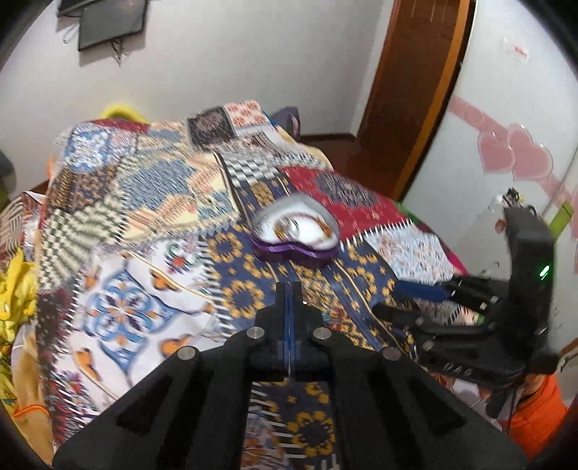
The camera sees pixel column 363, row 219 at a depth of 305 mm.
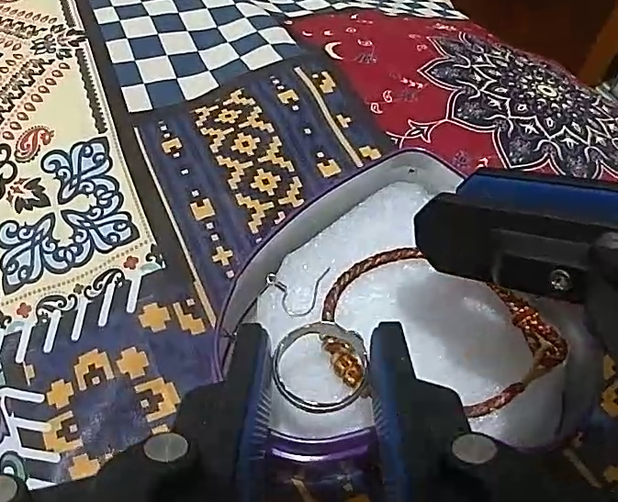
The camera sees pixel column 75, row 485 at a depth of 75 mm.
